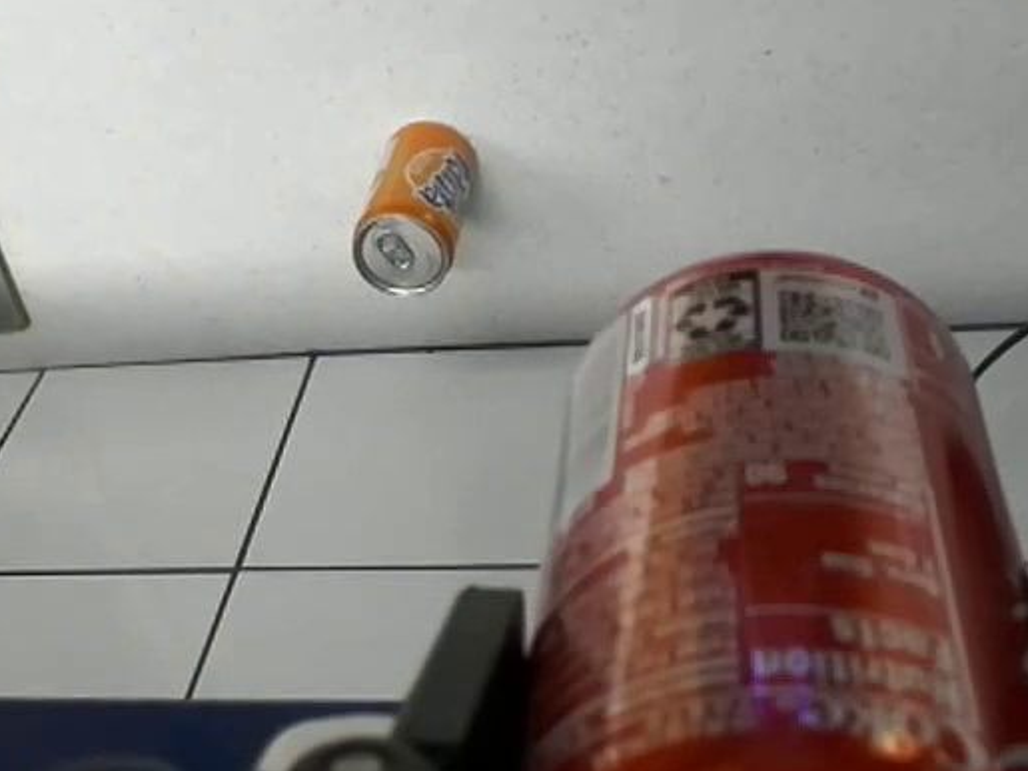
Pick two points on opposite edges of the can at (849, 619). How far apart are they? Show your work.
Real size ~ 5.2 cm
Edges: (529, 704), (1025, 574)
Apparent size = sqrt((1025 - 529)**2 + (704 - 574)**2) = 513 px
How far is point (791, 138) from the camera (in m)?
0.837
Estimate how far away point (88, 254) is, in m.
0.960
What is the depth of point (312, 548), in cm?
85.9
